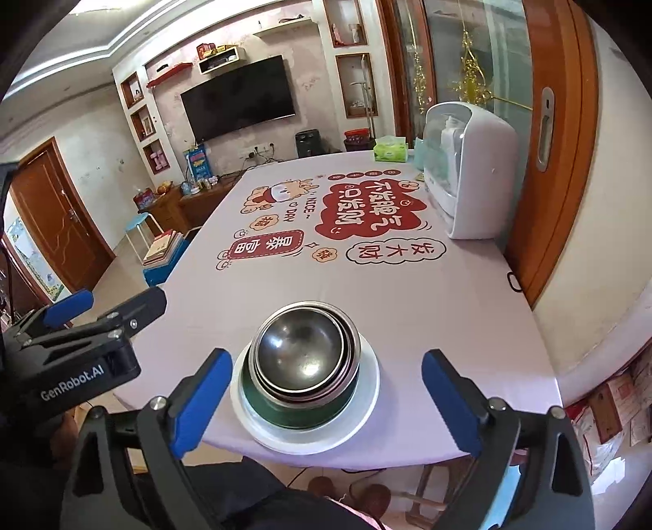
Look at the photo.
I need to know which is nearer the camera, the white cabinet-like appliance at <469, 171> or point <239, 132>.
The white cabinet-like appliance at <469, 171>

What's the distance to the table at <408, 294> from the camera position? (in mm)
443 millimeters

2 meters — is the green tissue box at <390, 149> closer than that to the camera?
Yep

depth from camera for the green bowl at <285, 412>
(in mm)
294 millimeters

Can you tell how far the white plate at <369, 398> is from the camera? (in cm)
30.4 centimeters

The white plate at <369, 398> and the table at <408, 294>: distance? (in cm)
21.3 centimeters

